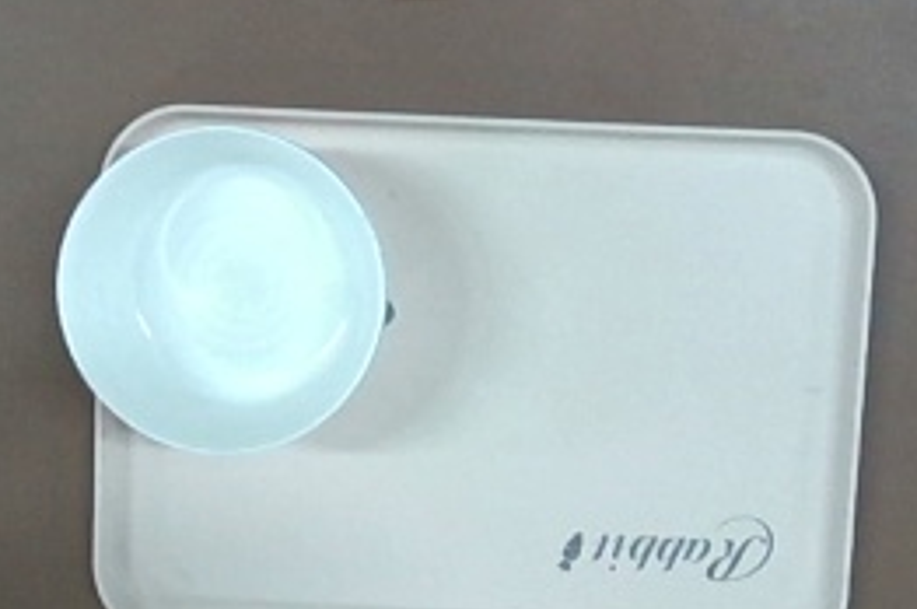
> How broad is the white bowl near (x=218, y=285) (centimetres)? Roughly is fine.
around 12 centimetres
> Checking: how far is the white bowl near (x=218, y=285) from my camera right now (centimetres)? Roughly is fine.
around 53 centimetres
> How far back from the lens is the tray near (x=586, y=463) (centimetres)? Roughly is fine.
around 55 centimetres
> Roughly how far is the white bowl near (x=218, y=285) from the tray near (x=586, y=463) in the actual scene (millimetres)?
around 164 millimetres
